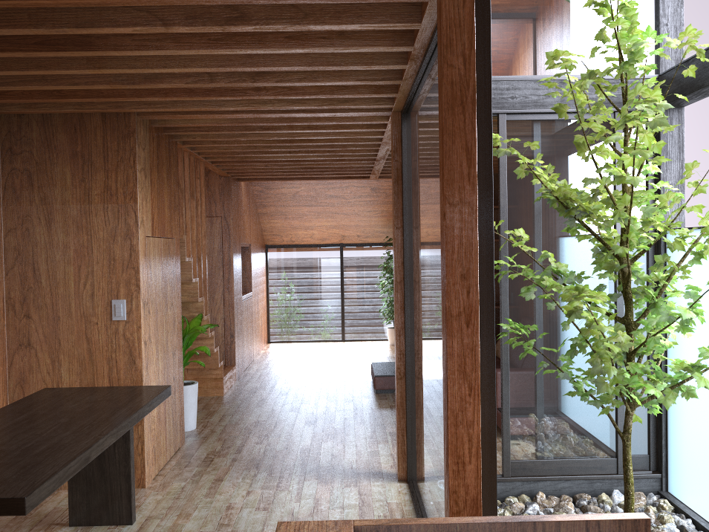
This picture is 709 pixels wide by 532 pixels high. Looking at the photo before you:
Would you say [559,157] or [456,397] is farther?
[559,157]

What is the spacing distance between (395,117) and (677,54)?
70.1 inches

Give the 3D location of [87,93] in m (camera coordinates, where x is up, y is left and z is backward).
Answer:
(0.94, 1.44, -3.57)

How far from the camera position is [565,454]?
415cm

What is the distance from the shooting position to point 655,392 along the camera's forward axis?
3.01m

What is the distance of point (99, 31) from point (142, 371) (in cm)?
221

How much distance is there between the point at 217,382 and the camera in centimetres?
665

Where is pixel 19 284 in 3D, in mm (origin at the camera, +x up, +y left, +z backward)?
(-111, 2049, -4031)

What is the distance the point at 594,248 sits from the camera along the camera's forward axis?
345cm

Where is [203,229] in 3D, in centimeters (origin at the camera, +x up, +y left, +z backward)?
(34, 140, -611)

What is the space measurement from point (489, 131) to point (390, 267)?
7721 millimetres

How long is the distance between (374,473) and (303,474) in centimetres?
46

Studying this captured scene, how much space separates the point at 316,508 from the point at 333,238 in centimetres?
680

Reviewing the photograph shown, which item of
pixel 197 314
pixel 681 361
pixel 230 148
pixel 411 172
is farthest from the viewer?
pixel 197 314

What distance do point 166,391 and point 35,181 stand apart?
1576 millimetres

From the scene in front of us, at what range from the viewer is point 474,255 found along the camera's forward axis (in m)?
1.99

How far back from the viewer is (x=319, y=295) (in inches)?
411

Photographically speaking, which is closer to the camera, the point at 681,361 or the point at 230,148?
the point at 681,361

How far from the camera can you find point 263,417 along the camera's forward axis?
18.9 ft

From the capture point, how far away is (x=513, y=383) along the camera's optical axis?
4.13m

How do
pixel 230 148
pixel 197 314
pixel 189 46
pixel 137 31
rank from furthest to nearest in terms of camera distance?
1. pixel 197 314
2. pixel 230 148
3. pixel 189 46
4. pixel 137 31

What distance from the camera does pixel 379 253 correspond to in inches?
411

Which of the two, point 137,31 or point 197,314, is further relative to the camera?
point 197,314
